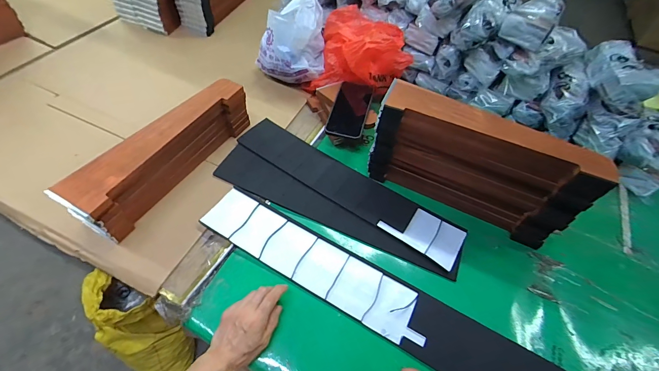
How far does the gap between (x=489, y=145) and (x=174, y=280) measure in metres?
0.543

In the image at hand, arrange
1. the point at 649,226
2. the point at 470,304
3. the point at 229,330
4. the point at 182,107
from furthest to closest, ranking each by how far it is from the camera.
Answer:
the point at 649,226 → the point at 182,107 → the point at 470,304 → the point at 229,330

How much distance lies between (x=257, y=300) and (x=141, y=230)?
0.853 feet

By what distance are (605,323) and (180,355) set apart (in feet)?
3.332

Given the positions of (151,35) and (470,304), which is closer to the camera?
(470,304)

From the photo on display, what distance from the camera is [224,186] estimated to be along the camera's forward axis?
60.9 cm

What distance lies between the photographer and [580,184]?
18.15 inches

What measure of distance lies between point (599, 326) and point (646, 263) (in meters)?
0.184

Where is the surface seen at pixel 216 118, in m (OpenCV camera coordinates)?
(-0.225, -0.133, 0.624)

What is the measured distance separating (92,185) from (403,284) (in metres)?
0.505

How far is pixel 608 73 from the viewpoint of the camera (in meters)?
0.629

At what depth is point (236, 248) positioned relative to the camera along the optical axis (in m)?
0.541

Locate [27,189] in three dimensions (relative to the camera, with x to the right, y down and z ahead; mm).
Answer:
(-542, 8, 562)

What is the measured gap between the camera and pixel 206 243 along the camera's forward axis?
0.548 meters

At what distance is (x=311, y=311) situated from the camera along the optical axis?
478mm

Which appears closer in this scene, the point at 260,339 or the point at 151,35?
the point at 260,339

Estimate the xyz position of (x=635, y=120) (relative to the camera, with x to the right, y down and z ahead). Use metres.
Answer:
(0.618, -0.130, 0.631)

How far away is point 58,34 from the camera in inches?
33.79

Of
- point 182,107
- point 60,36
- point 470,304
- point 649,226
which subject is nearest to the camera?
point 470,304

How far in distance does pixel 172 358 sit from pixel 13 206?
597mm

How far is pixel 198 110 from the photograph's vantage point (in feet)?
1.905

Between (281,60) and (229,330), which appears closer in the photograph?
(229,330)

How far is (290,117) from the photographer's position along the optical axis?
2.564ft
